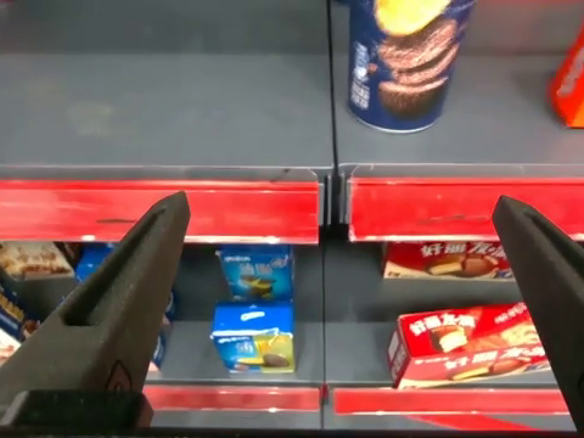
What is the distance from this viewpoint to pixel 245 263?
0.55 meters

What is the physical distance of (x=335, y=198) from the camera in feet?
0.83

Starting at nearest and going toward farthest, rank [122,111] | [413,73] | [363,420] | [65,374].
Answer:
[65,374] → [413,73] → [122,111] → [363,420]

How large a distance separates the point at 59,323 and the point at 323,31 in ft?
1.09

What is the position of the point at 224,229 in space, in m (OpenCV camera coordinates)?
(-0.043, 0.007, 0.259)

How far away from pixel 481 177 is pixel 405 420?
0.45 m

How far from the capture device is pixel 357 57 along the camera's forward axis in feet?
0.77

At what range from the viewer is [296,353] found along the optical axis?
573mm

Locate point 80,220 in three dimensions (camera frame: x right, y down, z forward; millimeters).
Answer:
(-136, 1, 266)

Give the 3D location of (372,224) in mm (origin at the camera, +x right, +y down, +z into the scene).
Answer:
(50, 3, 243)

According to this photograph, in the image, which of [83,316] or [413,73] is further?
[413,73]

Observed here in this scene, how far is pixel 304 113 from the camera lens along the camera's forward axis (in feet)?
0.92

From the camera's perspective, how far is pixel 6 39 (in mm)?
372

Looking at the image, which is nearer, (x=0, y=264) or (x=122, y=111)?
(x=122, y=111)

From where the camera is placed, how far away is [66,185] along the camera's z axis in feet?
0.84

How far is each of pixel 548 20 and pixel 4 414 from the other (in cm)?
42.9

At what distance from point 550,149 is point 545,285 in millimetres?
183

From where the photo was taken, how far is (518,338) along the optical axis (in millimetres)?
457

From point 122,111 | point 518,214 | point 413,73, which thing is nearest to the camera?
point 518,214

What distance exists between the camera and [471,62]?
299 mm

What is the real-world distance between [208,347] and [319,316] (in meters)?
0.17

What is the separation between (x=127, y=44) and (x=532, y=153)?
33.6 centimetres

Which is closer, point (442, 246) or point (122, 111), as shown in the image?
point (122, 111)
